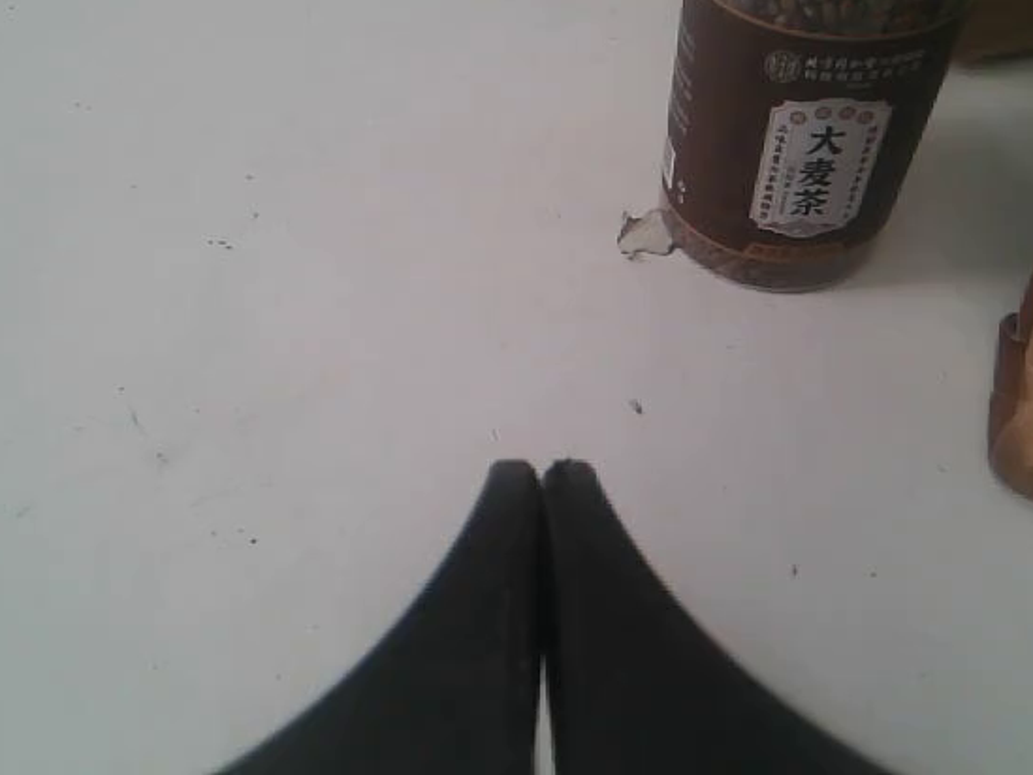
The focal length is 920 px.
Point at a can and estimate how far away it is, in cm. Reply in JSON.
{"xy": [804, 98], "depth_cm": 23.6}
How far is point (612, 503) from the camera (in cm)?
24.4
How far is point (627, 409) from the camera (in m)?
0.265
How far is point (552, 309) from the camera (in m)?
0.291
